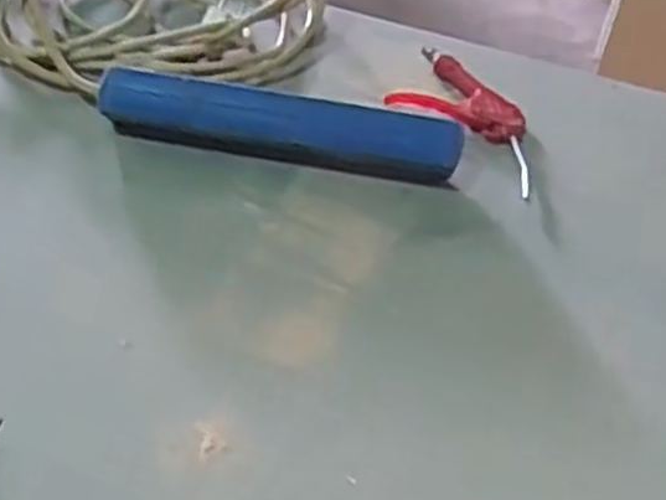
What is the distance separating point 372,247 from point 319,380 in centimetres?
14.4

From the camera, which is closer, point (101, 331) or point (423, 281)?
point (101, 331)

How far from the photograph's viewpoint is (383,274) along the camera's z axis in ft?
2.385

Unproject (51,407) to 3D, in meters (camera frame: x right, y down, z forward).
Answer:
(-0.178, 0.100, 0.586)

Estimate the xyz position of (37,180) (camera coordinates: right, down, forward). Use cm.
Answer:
(-24.0, -5.7, 75.7)

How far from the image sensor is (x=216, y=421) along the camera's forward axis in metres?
0.607

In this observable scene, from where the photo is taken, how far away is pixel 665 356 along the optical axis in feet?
2.280

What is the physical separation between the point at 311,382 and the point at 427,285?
0.131 meters

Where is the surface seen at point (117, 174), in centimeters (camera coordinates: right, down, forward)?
(-18.1, -6.4, 78.5)

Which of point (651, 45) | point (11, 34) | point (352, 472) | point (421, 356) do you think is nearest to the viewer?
point (352, 472)

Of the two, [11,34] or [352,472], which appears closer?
[352,472]

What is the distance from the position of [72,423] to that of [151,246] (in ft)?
0.597

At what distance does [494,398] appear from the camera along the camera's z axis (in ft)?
2.075

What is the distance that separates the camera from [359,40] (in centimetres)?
97.7

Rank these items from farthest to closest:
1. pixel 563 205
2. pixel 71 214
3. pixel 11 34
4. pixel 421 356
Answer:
pixel 11 34 → pixel 563 205 → pixel 71 214 → pixel 421 356

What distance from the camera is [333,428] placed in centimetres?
61.1

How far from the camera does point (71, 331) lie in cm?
62.9

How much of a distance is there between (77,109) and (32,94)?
0.155ft

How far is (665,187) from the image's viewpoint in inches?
33.58

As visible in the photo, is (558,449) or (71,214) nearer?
(558,449)

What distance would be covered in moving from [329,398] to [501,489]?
0.126m

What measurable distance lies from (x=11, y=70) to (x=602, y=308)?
57.6 cm

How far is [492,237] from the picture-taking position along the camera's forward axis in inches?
29.95
